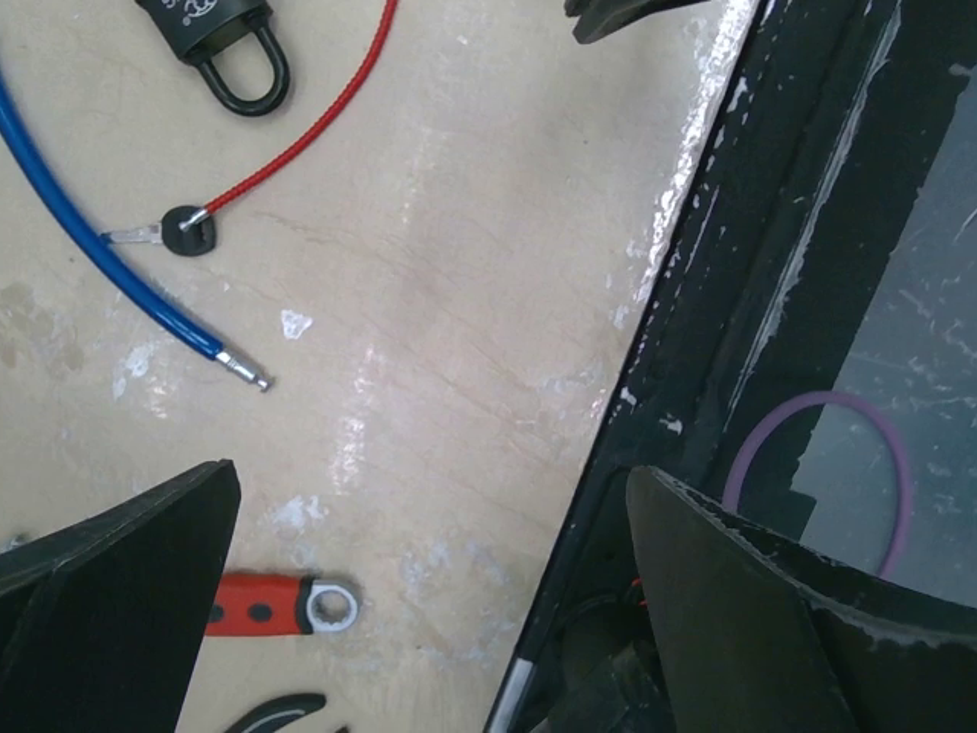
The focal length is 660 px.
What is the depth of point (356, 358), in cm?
36.4
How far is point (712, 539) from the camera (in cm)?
10.0
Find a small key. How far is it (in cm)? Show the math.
Pixel: (191, 240)
Opposite edges: (106, 232), (216, 232)
Size in the image = 216 - 106 = 110 px
Physical size ~ 6.2 cm
Distance = focal length * physical size / size in the image = 660 * 6.2 / 110 = 37.2 cm
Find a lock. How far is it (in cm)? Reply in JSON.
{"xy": [196, 41], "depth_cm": 31.4}
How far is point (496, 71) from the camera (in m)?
0.340
